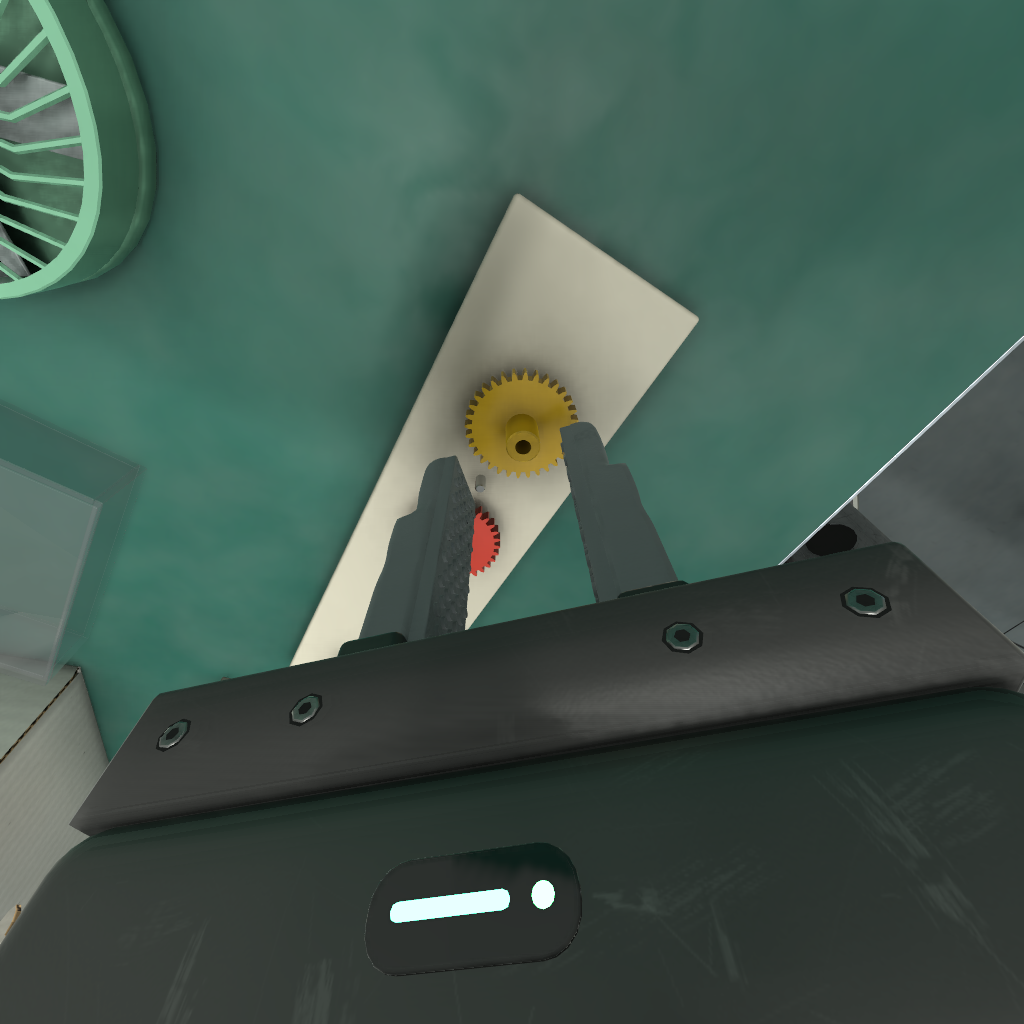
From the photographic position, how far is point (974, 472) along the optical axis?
3.706ft

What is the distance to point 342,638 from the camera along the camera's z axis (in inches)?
10.11

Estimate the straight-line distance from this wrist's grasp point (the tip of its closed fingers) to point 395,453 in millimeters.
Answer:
65

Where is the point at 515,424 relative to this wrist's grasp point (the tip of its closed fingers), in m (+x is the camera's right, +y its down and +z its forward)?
(0.000, -0.017, 0.016)

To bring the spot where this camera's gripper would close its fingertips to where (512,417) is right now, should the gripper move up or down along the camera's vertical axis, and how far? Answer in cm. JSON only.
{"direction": "up", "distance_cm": 2.0}

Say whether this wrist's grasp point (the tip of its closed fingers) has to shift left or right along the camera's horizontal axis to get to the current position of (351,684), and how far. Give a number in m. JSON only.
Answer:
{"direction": "left", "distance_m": 0.023}

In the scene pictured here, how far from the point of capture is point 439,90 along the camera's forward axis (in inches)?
5.44

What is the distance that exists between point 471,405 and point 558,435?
34 millimetres

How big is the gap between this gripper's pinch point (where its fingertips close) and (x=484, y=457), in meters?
0.035

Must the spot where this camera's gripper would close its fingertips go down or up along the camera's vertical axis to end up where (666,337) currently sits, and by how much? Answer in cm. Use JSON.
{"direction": "up", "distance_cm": 4.8}

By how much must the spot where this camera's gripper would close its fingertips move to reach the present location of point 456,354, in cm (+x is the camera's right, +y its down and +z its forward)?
(-2.1, -4.3, 2.1)

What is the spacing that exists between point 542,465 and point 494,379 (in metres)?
0.038

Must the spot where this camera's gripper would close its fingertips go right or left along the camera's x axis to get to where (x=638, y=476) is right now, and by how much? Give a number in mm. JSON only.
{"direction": "right", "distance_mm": 55}

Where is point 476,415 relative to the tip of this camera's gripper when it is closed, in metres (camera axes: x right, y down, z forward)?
(-0.014, -0.021, 0.022)

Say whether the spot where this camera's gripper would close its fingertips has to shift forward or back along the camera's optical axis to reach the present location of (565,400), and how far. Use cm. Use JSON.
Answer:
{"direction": "forward", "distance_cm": 2.1}

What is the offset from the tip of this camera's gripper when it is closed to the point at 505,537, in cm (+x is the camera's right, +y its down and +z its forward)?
(-0.4, 2.6, 6.8)

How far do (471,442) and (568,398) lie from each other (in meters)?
0.040

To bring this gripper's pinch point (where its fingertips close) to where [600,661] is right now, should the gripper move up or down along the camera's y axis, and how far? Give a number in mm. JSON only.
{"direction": "down", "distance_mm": 32}

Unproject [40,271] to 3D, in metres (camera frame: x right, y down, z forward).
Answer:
(-0.137, -0.070, 0.139)

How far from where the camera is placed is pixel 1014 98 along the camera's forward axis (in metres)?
0.142
